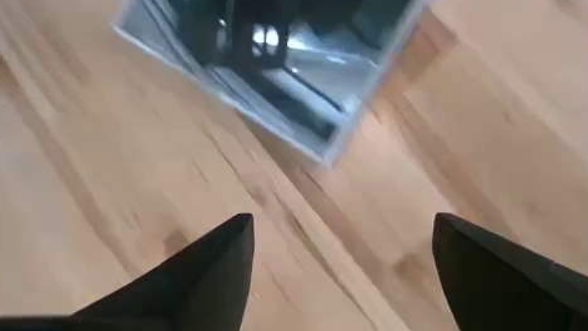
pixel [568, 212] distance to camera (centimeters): 13.8
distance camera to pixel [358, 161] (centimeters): 16.3
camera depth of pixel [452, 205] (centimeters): 15.1
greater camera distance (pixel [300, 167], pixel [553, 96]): pixel [300, 167]
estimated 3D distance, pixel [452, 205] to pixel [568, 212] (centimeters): 3.9
